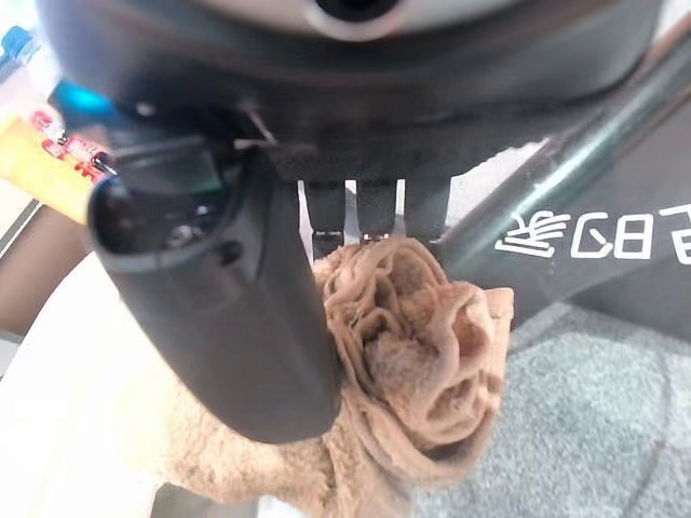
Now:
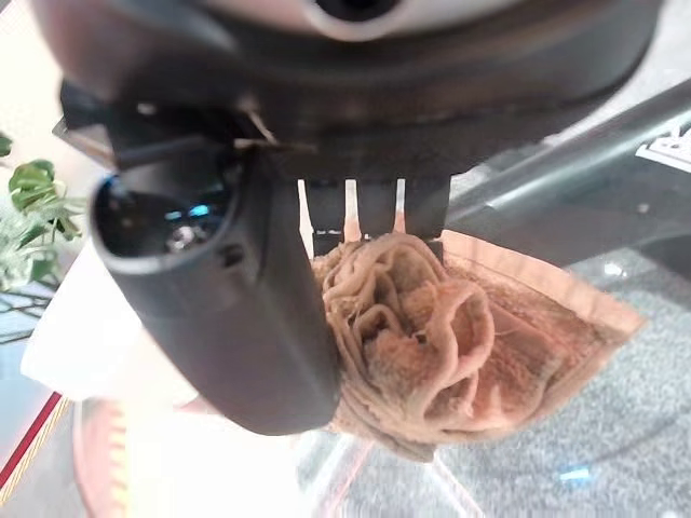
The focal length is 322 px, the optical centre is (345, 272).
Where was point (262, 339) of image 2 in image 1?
on the gripper
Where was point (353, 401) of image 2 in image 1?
moved
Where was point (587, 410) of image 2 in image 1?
[575, 475]
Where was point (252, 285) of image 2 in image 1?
on the gripper
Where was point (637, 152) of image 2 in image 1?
[498, 245]
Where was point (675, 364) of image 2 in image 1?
[629, 398]
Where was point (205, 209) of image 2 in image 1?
moved
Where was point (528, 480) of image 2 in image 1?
out of view
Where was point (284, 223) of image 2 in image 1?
on the gripper
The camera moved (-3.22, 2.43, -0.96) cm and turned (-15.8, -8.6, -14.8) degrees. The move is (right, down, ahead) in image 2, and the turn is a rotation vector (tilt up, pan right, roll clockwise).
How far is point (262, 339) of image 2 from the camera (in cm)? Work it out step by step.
In image 1: it moves with the camera, so can't triangulate
Estimated depth ≈ 7.1 cm
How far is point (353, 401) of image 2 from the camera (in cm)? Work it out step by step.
In image 1: it moved, so can't triangulate
Estimated depth ≈ 9.8 cm
